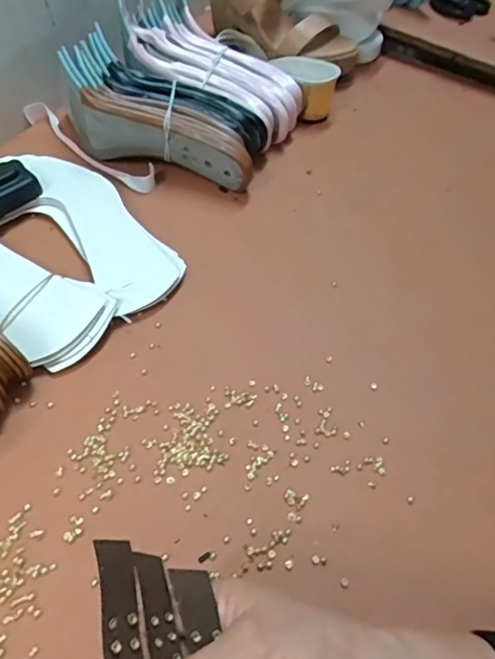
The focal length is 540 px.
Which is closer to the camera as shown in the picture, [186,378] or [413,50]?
[186,378]

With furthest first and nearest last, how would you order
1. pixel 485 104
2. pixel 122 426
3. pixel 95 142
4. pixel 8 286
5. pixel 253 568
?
pixel 485 104 > pixel 95 142 > pixel 8 286 > pixel 122 426 > pixel 253 568

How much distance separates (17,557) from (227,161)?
37.4cm

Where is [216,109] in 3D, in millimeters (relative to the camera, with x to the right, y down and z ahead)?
(-32, -228, 544)

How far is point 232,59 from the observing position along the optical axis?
589 mm

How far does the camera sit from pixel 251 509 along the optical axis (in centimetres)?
37.6

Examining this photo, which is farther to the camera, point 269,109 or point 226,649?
point 269,109

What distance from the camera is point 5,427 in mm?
404

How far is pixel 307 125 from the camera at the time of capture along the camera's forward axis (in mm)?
633

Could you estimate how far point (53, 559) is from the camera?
0.353 meters

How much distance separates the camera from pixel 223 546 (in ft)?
1.189

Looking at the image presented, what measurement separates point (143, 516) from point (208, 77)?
446 millimetres

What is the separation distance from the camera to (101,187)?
0.524 metres

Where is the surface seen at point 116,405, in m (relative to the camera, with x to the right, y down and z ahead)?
(-0.100, 0.058, 0.416)

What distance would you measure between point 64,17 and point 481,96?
530mm

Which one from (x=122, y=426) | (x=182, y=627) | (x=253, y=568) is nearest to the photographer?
(x=182, y=627)

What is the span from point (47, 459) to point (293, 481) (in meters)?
0.177

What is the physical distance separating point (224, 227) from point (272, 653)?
0.388 m

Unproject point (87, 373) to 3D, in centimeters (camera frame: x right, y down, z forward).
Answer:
(-12.7, 3.5, 43.0)

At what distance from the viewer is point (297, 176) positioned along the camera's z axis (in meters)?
0.577

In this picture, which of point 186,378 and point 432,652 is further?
point 186,378

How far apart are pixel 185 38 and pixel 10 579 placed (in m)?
0.543

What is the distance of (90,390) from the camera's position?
423 mm
